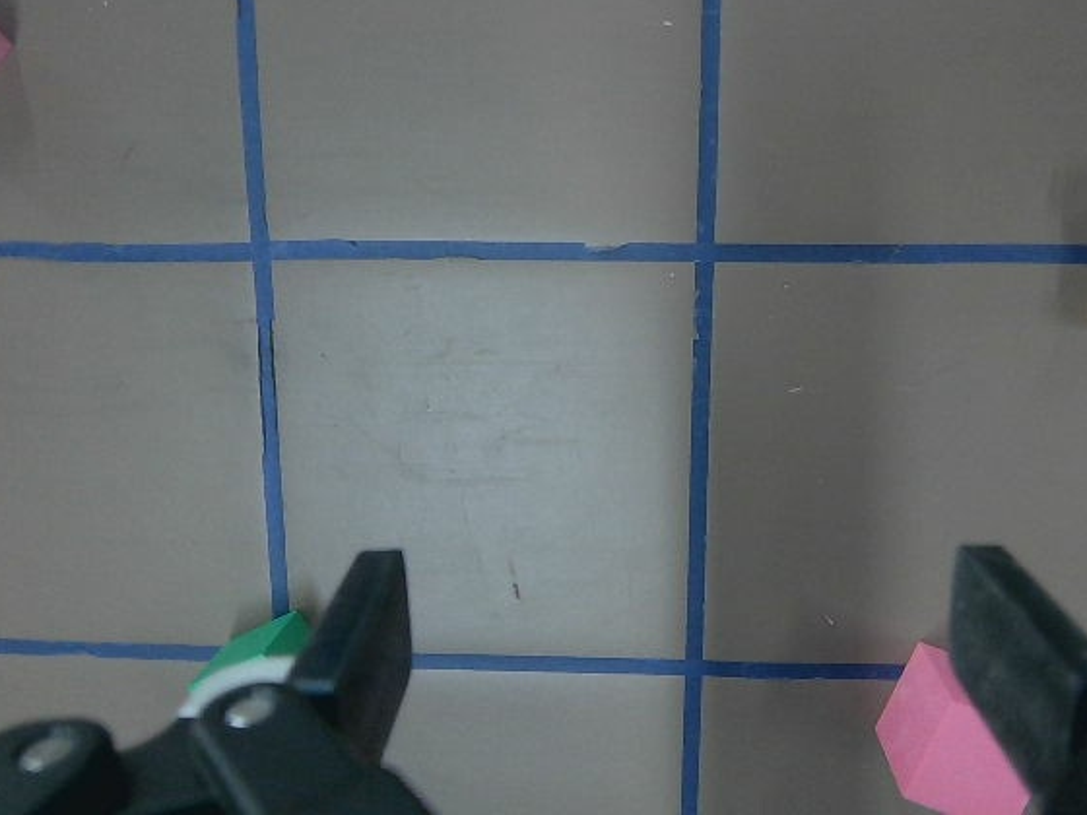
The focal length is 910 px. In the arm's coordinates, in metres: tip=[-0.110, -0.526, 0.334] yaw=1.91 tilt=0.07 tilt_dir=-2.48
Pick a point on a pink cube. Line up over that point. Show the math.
Pink cube: pixel (950, 765)
Where the gripper would land: (663, 331)
Error right in the picture ~ 0.140 m
Error up in the picture ~ -0.213 m
Picture right, in the arm's axes = (cos(yaw), sin(yaw)) = (cos(1.91), sin(1.91)) = (-0.333, 0.943)
Picture up, in the arm's axes = (-sin(yaw), cos(yaw)) = (-0.943, -0.333)
Move = error right * picture right + error up * picture up = 0.140 * (-0.333, 0.943) + (-0.213) * (-0.943, -0.333) = (0.154, 0.203) m
New position = tip + move = (-0.110, -0.526) + (0.154, 0.203) = (0.044, -0.323) m
Distance to move = sqrt(0.154**2 + 0.203**2) = 0.255 m
Lined up already (within 0.02 m)? 0.255 >= 0.02, so no
